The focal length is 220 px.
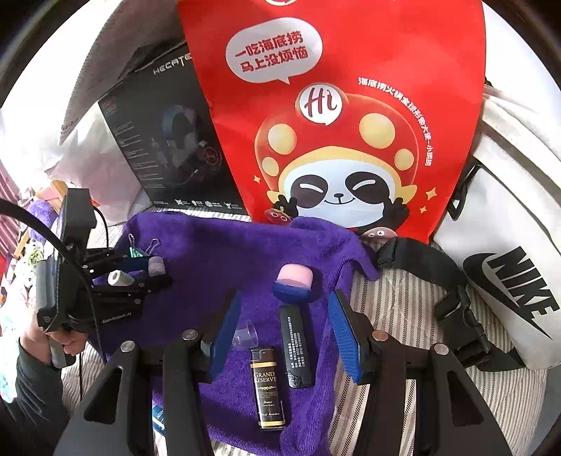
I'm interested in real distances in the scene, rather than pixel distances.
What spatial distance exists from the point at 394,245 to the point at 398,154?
3.85 inches

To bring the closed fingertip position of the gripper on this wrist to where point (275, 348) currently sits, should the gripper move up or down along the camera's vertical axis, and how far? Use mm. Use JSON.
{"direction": "down", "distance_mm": 64}

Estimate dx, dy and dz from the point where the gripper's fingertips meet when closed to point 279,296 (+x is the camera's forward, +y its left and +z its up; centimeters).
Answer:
(7.4, 0.6, -2.0)

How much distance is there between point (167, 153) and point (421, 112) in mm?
282

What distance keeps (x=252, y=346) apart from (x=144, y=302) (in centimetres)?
16.2

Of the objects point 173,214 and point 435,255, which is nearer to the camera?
point 435,255

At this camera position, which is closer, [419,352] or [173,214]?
[419,352]

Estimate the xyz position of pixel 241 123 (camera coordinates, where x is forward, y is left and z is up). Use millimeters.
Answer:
(169, 38, 101)

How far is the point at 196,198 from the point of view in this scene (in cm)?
29.7

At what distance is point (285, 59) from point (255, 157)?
0.10 metres

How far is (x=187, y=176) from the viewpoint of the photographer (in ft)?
0.87

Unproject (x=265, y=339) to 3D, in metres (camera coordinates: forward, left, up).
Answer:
(0.186, 0.018, -0.095)

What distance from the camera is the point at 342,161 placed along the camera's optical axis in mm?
168

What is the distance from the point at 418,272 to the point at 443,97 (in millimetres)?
173

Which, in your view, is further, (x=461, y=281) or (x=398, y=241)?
(x=398, y=241)

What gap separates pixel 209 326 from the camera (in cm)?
7.9

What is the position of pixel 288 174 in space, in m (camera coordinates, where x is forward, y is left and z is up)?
(0.195, -0.003, 0.059)

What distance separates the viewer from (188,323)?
0.20m

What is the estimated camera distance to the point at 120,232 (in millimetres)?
339

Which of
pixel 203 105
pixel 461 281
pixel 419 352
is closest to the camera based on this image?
pixel 419 352

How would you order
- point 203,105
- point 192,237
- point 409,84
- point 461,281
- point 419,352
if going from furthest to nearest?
1. point 192,237
2. point 203,105
3. point 461,281
4. point 409,84
5. point 419,352

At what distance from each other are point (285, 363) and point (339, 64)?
9.24 inches

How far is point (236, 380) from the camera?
163 millimetres

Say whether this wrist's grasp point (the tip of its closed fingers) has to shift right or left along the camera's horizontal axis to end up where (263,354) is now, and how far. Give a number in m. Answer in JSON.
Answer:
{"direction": "left", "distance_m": 0.019}

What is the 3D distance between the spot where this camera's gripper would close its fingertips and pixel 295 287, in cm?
6.8

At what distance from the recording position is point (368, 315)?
0.19 m

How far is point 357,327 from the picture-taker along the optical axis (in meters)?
0.08
